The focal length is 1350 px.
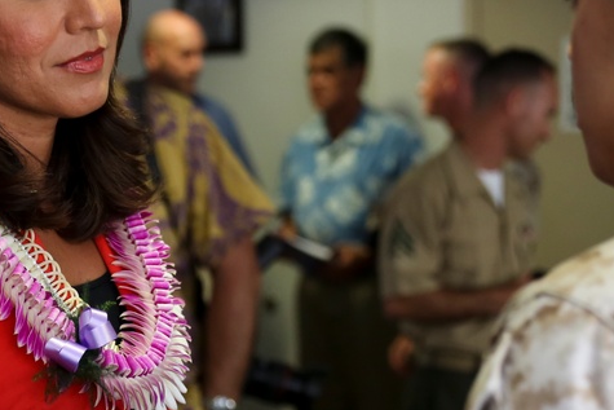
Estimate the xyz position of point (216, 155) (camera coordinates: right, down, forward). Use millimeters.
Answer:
(-199, -108, 2976)

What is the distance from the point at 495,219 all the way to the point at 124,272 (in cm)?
274

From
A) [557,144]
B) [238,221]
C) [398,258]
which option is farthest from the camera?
[557,144]

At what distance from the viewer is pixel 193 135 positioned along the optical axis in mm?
2933

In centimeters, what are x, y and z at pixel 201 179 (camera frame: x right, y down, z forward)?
(-23, -6, 291)

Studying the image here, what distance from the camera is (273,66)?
6.33 metres

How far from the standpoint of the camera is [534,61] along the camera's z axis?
4.27 m

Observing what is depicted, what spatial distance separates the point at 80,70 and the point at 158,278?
28 centimetres

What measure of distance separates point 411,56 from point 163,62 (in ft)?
3.51

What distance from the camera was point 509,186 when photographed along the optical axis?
4298 mm

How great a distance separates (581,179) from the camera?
5435 mm

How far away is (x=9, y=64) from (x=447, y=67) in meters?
3.91

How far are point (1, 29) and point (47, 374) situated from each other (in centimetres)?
36

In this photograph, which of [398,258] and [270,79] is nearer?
[398,258]

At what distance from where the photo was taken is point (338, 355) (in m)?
5.56

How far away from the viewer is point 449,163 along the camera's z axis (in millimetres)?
4270

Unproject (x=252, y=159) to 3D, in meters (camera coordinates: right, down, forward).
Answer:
(-0.26, -0.21, 6.37)

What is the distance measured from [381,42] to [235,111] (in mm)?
885

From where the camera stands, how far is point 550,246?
553cm

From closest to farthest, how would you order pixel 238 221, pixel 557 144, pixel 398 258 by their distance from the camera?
pixel 238 221 < pixel 398 258 < pixel 557 144

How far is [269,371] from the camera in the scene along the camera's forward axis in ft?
9.72

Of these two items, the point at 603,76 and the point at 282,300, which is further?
the point at 282,300

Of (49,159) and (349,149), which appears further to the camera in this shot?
(349,149)
